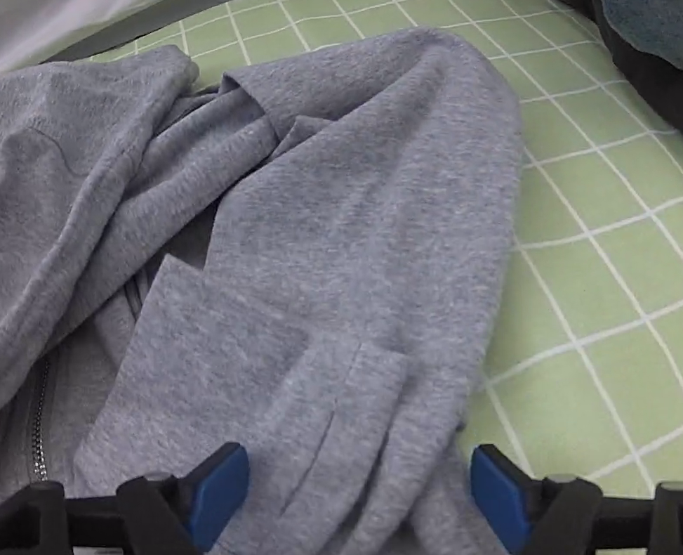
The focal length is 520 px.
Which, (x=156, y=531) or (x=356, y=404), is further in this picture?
(x=356, y=404)

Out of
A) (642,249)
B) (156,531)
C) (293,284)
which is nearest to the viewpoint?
(156,531)

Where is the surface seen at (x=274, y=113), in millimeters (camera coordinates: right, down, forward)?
(-28, -68, 208)

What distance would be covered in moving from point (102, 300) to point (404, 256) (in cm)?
12.2

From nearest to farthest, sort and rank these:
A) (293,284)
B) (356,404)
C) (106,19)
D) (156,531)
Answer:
(156,531) → (356,404) → (293,284) → (106,19)

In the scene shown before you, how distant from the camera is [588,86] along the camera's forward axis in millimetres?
272

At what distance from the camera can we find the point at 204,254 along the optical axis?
0.689ft

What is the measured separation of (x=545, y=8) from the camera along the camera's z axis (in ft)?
1.083

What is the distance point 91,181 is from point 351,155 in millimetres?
107

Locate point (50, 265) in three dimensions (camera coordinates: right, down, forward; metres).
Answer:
(-0.110, -0.007, 0.175)

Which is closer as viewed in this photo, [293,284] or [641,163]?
[293,284]

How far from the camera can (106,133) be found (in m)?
0.219

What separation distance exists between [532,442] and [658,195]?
0.145m

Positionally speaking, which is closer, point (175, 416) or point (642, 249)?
point (175, 416)

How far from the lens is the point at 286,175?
201 millimetres

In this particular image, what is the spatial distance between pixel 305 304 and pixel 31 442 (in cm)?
12.7

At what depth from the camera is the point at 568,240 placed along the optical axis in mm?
211

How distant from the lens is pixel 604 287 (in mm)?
196

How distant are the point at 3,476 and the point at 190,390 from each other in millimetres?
102

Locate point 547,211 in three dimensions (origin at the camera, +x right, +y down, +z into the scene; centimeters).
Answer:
(9.2, -3.1, 22.1)

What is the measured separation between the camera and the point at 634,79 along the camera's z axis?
263mm

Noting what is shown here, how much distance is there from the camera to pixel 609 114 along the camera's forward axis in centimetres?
25.7

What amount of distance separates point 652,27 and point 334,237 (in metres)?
0.183
